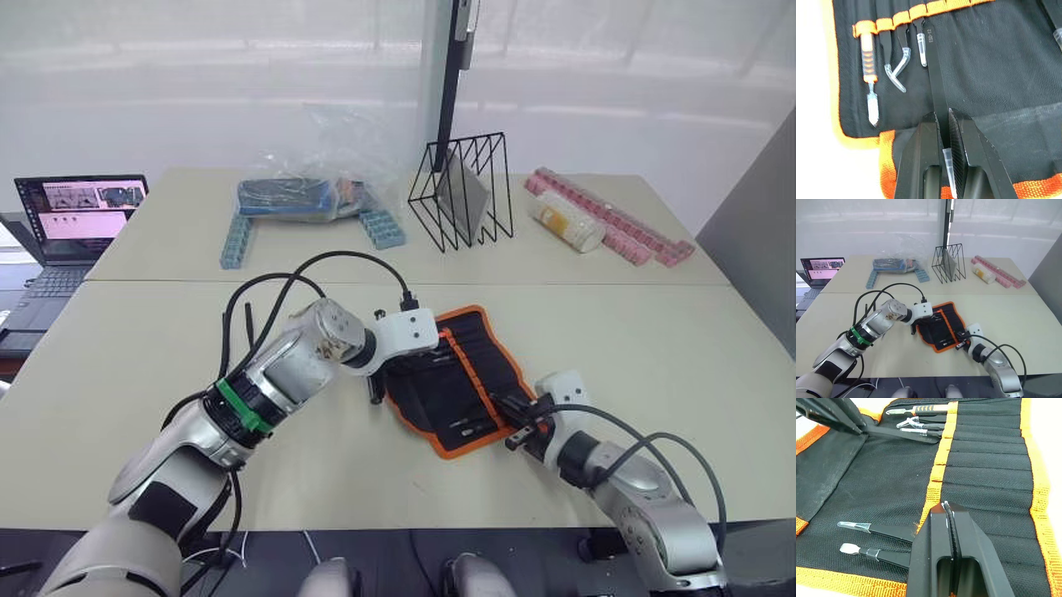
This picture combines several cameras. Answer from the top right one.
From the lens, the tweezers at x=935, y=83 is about 11 centimeters away.
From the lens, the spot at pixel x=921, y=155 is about 6 centimeters away.
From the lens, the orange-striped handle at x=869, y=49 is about 12 centimeters away.
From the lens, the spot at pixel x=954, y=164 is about 8 centimeters away.
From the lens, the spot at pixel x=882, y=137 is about 11 centimeters away.
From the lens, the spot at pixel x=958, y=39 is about 12 centimeters away.
